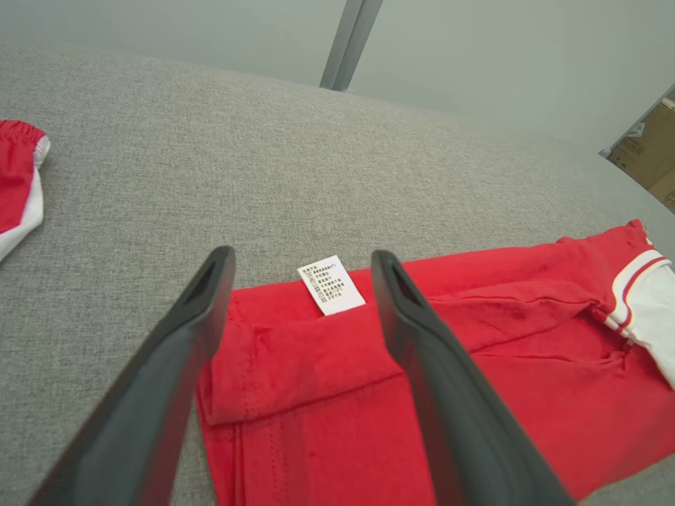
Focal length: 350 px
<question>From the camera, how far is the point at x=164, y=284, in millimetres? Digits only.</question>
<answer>150</answer>
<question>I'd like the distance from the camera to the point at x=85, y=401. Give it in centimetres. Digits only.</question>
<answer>11.4</answer>
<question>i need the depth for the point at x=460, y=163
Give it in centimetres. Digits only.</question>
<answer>33.1</answer>
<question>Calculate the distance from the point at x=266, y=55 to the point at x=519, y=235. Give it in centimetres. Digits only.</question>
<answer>51.2</answer>
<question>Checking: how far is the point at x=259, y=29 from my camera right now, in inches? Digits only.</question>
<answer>21.0</answer>
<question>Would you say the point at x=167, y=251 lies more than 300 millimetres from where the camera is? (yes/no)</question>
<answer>No</answer>
